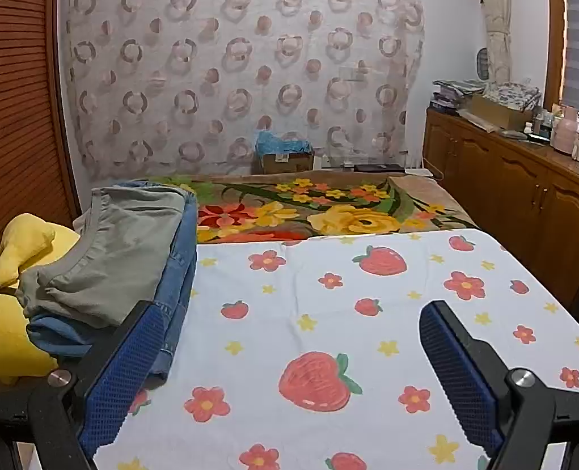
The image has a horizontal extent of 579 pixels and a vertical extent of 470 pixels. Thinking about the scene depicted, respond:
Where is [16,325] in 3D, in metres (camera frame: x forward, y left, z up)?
(0.420, 0.433, -0.150)

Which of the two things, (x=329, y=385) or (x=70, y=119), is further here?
(x=70, y=119)

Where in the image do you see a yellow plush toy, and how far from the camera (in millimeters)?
(11,316), 423 millimeters

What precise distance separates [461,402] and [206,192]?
133.9cm

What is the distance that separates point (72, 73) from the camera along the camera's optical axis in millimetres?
1655

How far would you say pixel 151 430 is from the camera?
0.870 feet

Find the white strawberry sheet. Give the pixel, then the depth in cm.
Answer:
[327,372], 34.0 cm

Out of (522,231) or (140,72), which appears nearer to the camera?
(522,231)

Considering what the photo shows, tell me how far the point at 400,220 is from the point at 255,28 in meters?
1.408

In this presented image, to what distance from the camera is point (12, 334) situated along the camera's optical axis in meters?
0.410

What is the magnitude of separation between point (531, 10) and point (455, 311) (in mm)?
2149

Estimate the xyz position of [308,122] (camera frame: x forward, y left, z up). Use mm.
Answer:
(2099, -119, 697)

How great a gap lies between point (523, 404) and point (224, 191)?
1.350 metres

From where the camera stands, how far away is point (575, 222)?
1123mm

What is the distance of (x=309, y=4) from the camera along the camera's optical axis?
5.734 feet

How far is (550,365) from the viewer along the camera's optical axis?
314mm

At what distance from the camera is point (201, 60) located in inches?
71.33

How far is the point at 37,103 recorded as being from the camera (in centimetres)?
84.0

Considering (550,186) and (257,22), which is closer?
(550,186)
